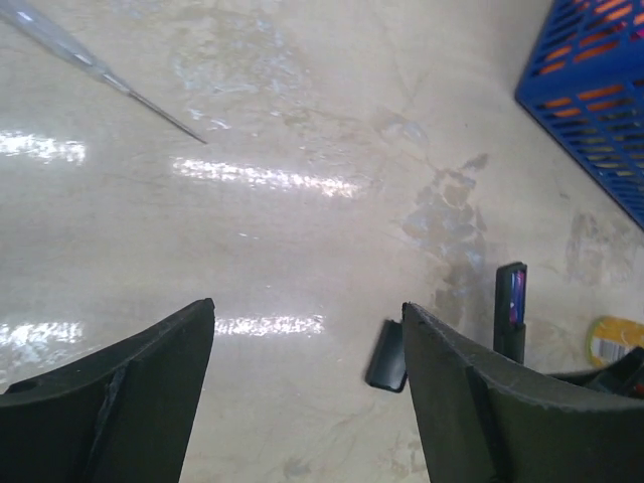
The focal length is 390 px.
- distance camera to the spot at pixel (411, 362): 13.2 cm
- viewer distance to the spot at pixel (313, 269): 29.6 cm
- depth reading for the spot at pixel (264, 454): 29.1 cm
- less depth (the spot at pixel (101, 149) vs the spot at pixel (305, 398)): the spot at pixel (101, 149)
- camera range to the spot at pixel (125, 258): 24.0 cm
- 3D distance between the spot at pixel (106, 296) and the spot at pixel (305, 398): 16.1 cm
